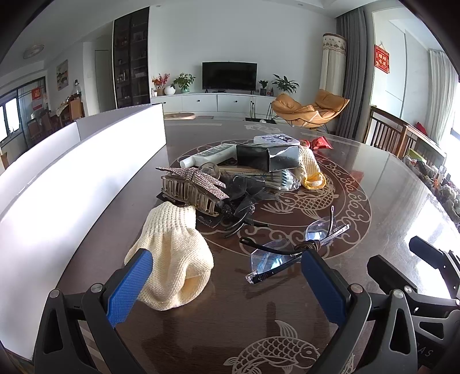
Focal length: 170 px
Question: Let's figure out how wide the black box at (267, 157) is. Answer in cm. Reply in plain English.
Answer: The width across the black box at (267, 157) works out to 3.8 cm.

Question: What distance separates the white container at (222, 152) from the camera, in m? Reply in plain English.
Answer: From the lens, the white container at (222, 152) is about 0.301 m away.

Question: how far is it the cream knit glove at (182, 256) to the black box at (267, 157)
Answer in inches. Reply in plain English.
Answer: Taking depth into account, the cream knit glove at (182, 256) and the black box at (267, 157) are 6.8 in apart.

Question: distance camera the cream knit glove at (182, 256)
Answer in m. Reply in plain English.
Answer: From where the picture was taken, the cream knit glove at (182, 256) is about 0.114 m away.

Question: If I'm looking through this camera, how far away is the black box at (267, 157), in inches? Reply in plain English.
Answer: Relative to the camera, the black box at (267, 157) sits at a depth of 9.1 in.

